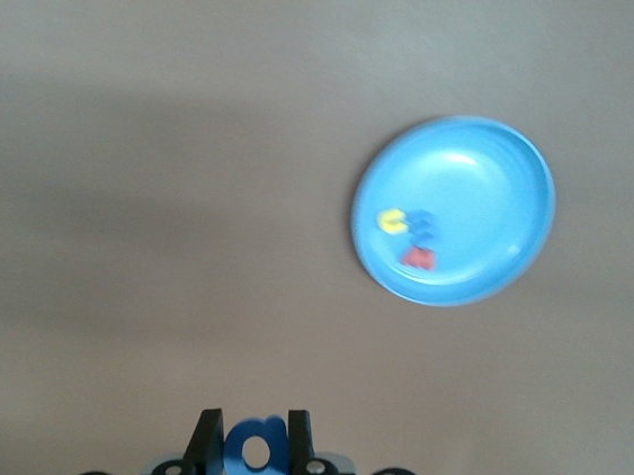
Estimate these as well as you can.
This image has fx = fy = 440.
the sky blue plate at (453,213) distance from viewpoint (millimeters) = 453
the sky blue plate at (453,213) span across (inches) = 7.8
